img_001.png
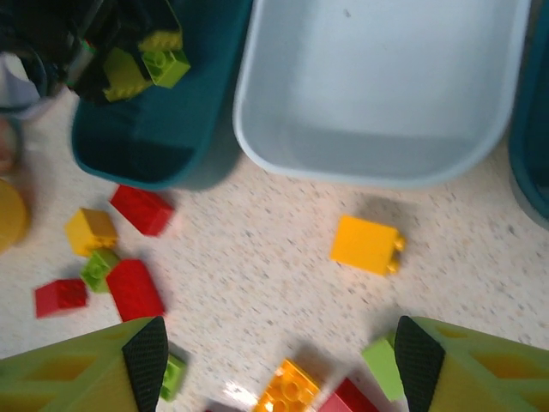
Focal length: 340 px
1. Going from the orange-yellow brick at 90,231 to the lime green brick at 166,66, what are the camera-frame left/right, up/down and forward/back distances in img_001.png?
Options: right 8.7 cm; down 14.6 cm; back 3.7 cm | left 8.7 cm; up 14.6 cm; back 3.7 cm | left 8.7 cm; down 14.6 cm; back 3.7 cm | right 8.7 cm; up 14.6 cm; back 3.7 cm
right 8.7 cm; up 14.6 cm; back 3.7 cm
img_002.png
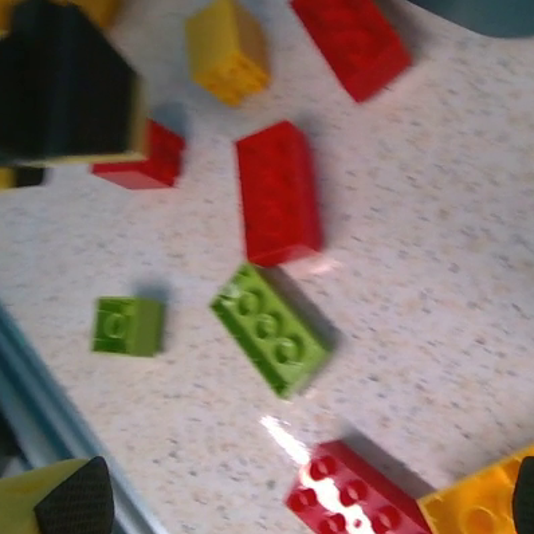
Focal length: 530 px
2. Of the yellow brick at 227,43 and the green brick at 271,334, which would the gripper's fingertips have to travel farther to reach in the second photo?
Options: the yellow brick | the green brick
the yellow brick
